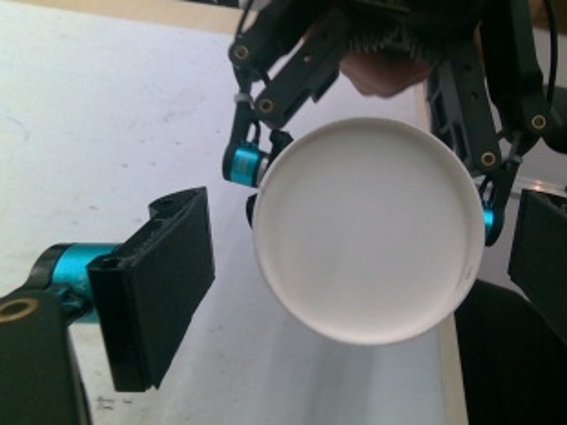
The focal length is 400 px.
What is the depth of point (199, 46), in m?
0.416
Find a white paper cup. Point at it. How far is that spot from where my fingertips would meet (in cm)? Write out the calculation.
Where the fingertips would meet: pixel (360, 231), depth: about 11.4 cm
White paper cup: pixel (371, 221), depth: about 9.0 cm
Ahead = object depth - fingertip depth = 9.0 - 11.4 = -2.4 cm
Right of the fingertips: about 0.1 cm
Down from the fingertips: about -0.4 cm
Total distance = sqrt(ahead^2 + right^2 + down^2) = sqrt((-2.4)^2 + 0.1^2 + (-0.4)^2) = 2.4 cm
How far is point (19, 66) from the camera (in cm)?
35.6
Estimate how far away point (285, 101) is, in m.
0.144
